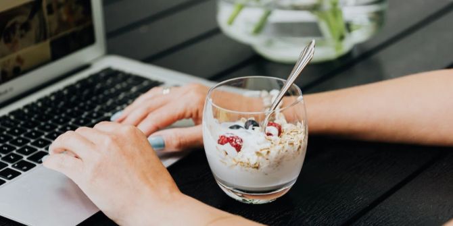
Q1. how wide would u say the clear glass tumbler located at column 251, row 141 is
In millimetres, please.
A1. Approx. 83 millimetres.

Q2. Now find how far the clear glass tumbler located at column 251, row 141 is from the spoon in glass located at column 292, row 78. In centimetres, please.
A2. Approx. 6.9 centimetres.

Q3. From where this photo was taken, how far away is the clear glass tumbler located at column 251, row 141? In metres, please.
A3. Approx. 0.858 metres.

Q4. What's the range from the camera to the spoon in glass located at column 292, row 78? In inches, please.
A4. Approx. 35.0 inches.

